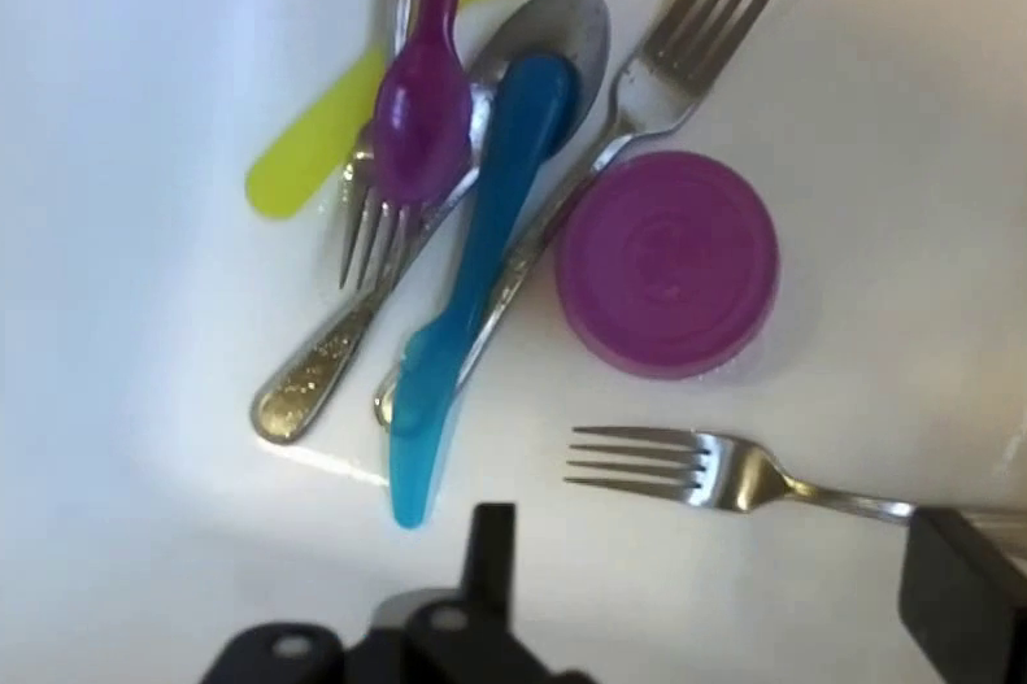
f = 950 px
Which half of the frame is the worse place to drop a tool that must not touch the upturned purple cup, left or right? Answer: Right
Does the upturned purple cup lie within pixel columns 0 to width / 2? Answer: No
